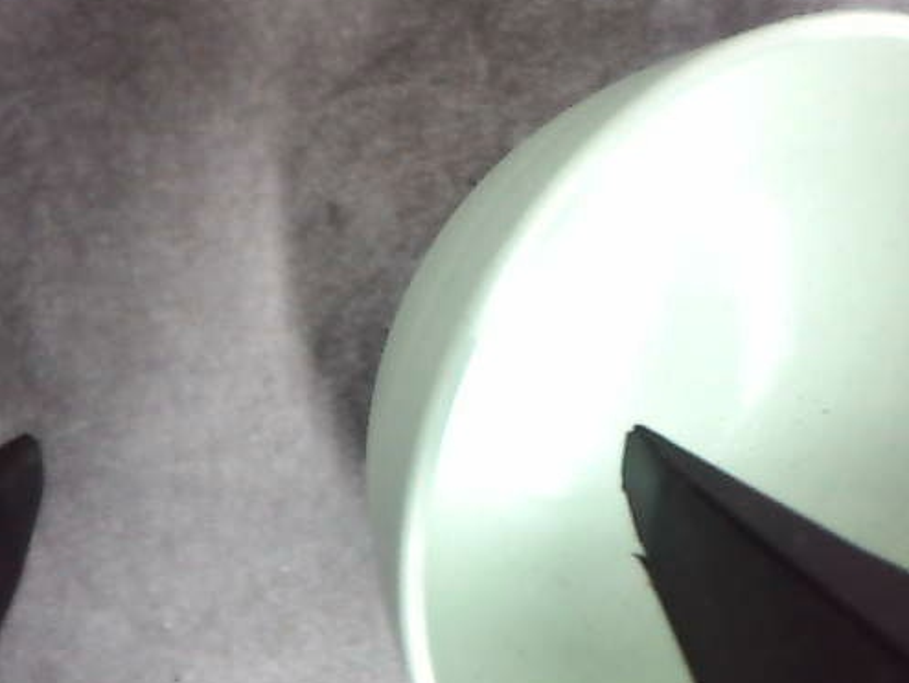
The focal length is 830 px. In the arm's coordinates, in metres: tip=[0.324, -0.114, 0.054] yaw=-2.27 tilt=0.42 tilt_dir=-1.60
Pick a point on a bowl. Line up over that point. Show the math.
Bowl: pixel (683, 262)
Going straight down, the gripper lands at: (342, 453)
Gap right in the image ≈ 0.085 m
Gap up in the image ≈ 0.022 m
Image right, in the arm's axes = (cos(yaw), sin(yaw)) = (cos(-2.27), sin(-2.27)) = (-0.644, -0.765)
Image up, in the arm's axes = (-sin(yaw), cos(yaw)) = (0.765, -0.644)
Move = gap right × image right + gap up × image up = 0.085 × (-0.644, -0.765) + 0.022 × (0.765, -0.644) = (-0.038, -0.079) m
New position = tip + move = (0.324, -0.114) + (-0.038, -0.079) = (0.286, -0.193) m
Distance to move = √((-0.038)² + (-0.079)²) = 0.088 m
Lined up before the move (within 0.02 m)? 0.088 ≥ 0.02, so no
